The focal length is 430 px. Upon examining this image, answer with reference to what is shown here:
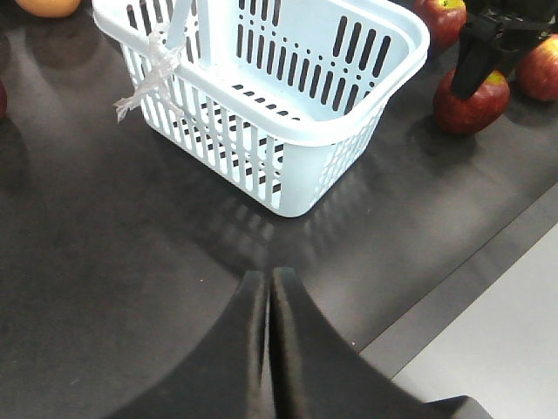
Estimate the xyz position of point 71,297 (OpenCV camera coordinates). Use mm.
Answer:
(-162, 86, 372)

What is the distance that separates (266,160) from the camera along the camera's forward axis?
0.363 metres

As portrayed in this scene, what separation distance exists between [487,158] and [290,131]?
1.006 ft

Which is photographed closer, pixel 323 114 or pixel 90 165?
pixel 90 165

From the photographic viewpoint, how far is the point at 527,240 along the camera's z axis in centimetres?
36.0

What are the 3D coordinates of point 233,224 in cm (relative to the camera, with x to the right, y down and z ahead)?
(-3.0, 2.9, 42.5)

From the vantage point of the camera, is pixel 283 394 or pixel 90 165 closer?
pixel 283 394

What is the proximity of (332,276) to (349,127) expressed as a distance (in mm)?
150

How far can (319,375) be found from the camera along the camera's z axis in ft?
0.228

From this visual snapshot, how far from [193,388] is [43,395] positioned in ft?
1.060

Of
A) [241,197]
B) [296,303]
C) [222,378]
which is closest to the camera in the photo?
[222,378]

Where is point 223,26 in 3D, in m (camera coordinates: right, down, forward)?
(-0.047, -0.199, 0.513)

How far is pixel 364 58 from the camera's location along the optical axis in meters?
0.441

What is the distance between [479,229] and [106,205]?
0.372m

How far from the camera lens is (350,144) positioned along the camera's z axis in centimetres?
37.7

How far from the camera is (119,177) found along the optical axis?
451 millimetres

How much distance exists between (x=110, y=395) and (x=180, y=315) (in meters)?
0.076

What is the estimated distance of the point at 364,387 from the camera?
66mm

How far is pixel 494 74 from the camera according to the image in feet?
1.532

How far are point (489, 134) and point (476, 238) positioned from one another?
0.159m

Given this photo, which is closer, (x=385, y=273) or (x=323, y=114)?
(x=385, y=273)

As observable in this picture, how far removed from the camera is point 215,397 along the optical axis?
0.207 ft

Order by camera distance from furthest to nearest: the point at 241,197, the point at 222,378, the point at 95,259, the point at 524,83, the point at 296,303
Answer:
the point at 524,83, the point at 241,197, the point at 95,259, the point at 296,303, the point at 222,378
